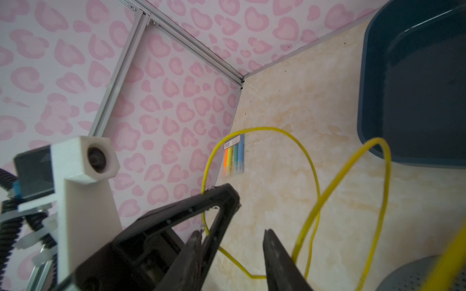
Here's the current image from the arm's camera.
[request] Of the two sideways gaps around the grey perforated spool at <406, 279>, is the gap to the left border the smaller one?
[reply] no
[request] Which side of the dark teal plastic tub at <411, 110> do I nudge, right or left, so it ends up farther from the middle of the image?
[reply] left
